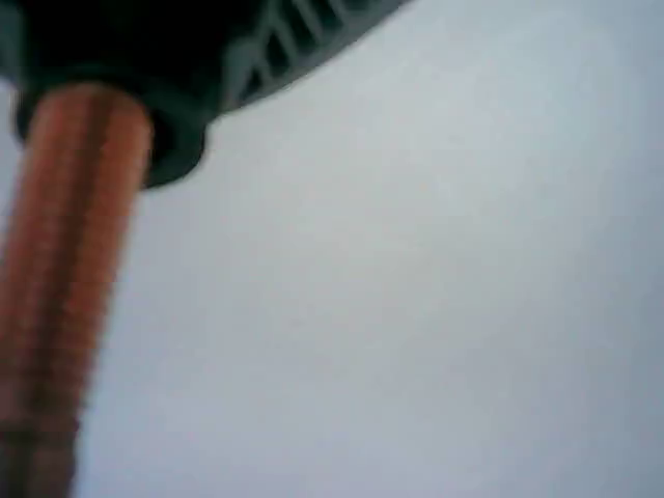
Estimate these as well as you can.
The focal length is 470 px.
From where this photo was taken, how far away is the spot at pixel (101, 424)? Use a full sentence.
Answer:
The distance between the lens and the spot at pixel (101, 424) is 0.228 metres.
